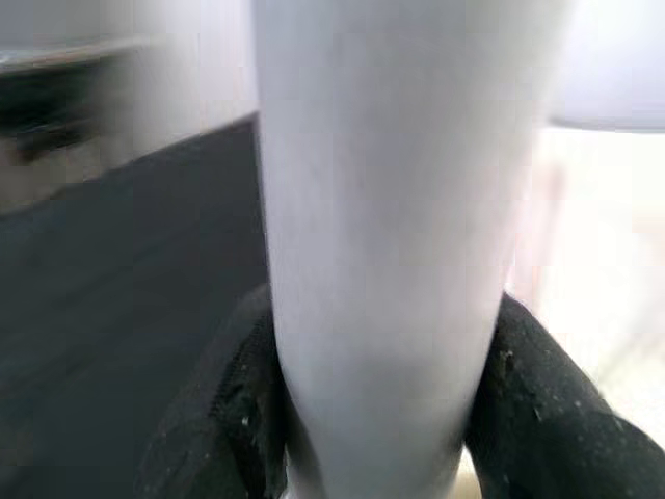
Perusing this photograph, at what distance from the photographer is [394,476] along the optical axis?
6.6 cm

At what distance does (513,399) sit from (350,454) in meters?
0.026

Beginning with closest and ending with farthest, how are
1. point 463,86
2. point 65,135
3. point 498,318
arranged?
point 463,86 → point 498,318 → point 65,135

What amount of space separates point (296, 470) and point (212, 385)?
0.080ft

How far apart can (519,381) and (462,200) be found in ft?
0.098

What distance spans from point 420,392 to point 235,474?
0.090 ft

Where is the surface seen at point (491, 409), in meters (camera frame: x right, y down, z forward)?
(0.026, 0.026, 0.066)

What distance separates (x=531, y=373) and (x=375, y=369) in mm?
24

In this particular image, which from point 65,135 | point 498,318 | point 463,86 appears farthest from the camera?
point 65,135

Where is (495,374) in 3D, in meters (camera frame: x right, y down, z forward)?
(0.026, 0.020, 0.066)

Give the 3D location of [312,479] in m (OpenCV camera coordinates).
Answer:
(-0.003, 0.040, 0.071)

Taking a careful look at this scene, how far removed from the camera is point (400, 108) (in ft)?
0.157

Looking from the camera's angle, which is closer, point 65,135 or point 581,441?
point 581,441

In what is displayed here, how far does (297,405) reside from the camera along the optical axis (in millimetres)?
66

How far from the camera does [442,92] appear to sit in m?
0.047

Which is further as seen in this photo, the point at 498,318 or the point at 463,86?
the point at 498,318

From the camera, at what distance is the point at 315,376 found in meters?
0.061

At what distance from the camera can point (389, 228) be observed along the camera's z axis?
2.00 inches

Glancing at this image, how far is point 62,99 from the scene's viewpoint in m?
0.842

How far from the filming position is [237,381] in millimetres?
62

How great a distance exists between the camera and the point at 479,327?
59mm

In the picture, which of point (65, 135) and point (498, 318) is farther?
point (65, 135)

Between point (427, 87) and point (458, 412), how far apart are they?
4.8 centimetres
